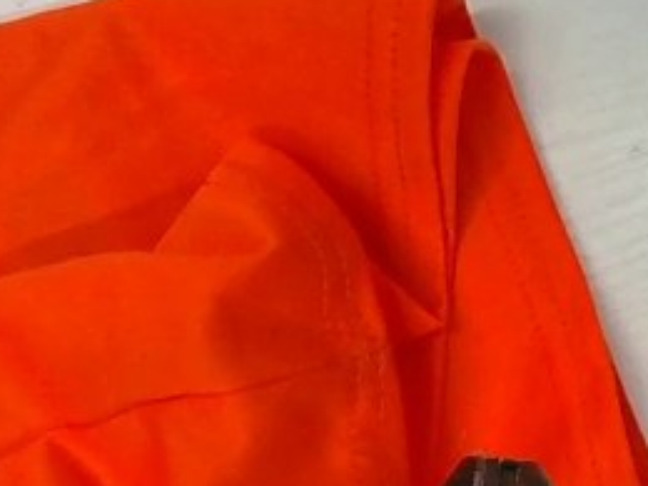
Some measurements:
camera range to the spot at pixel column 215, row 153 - 0.243 m
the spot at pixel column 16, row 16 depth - 0.268 m
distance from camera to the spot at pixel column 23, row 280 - 0.233 m
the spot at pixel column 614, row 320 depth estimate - 0.238 m
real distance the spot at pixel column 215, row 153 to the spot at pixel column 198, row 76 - 0.018 m
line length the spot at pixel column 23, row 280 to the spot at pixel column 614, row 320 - 0.138 m
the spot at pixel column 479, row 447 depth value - 0.238 m
